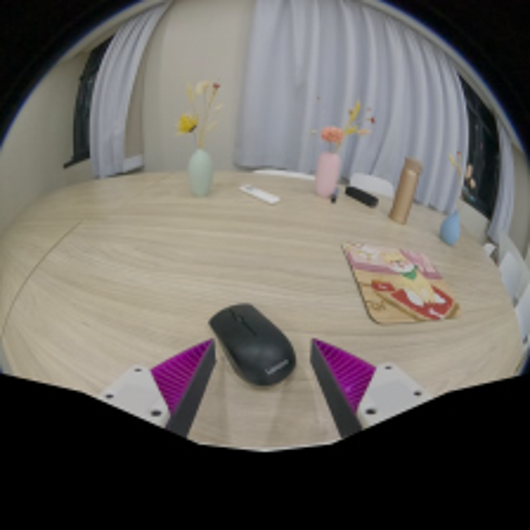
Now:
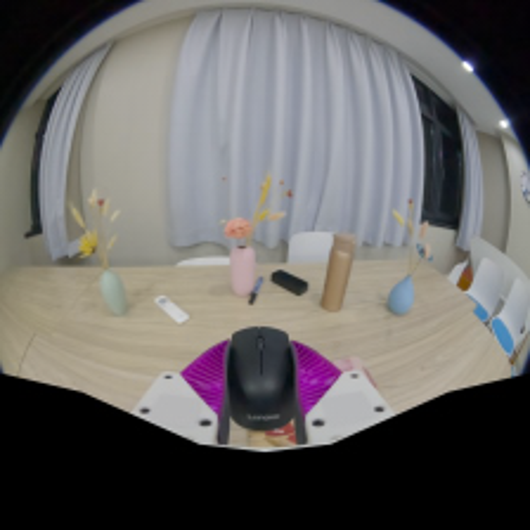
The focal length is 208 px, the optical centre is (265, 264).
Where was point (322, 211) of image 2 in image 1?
[381, 159]
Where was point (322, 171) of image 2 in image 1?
[384, 125]
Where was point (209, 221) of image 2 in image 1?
[278, 147]
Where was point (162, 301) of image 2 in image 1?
[248, 188]
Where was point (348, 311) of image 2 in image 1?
[411, 227]
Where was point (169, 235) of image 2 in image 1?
[235, 156]
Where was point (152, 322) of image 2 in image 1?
[241, 201]
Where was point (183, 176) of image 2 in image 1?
[258, 104]
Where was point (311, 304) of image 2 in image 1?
[381, 214]
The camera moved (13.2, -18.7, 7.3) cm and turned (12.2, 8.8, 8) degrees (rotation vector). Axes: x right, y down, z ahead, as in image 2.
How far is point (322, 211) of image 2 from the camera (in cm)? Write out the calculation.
In image 1: (381, 159)
Lens distortion: too large to triangulate
Depth ≈ 115.2 cm
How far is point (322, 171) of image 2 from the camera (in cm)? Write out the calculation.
In image 1: (384, 125)
Lens distortion: too large to triangulate
Depth ≈ 107.1 cm
